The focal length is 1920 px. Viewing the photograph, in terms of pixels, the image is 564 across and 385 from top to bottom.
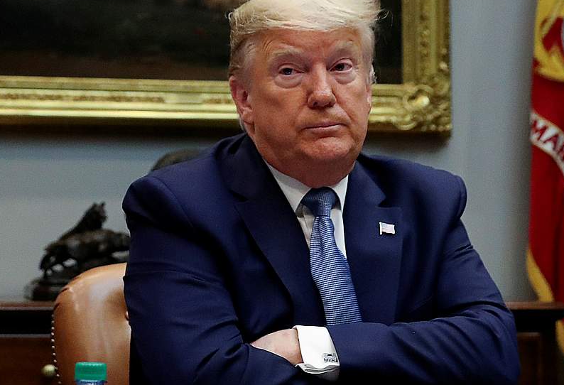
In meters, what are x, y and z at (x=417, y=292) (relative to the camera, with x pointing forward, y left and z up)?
(4.63, -0.33, -0.24)

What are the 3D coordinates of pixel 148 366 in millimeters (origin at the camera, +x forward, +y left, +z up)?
(4065, 284, -368)

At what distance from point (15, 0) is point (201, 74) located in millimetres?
901

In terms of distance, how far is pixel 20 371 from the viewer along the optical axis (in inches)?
275

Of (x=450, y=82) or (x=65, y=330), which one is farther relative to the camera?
(x=450, y=82)

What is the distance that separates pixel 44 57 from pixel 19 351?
71.0 inches

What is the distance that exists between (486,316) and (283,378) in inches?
26.7

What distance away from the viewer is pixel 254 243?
4386mm

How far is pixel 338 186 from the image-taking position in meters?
4.67

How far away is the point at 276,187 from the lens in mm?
4567

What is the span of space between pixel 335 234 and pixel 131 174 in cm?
410

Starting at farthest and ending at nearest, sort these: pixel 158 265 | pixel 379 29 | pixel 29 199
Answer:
1. pixel 29 199
2. pixel 379 29
3. pixel 158 265

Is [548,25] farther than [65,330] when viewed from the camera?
Yes

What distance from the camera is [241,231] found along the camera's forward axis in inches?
174

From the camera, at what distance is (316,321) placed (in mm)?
4294

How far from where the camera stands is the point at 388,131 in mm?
8781

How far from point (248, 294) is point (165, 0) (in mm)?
4419

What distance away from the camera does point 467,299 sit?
4.57 metres

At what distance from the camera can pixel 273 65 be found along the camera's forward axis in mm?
4428

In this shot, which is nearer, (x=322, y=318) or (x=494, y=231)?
(x=322, y=318)

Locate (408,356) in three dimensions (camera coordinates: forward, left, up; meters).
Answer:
(4.10, -0.27, -0.35)

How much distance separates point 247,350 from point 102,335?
91 centimetres

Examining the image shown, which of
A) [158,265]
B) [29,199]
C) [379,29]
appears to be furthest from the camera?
[29,199]
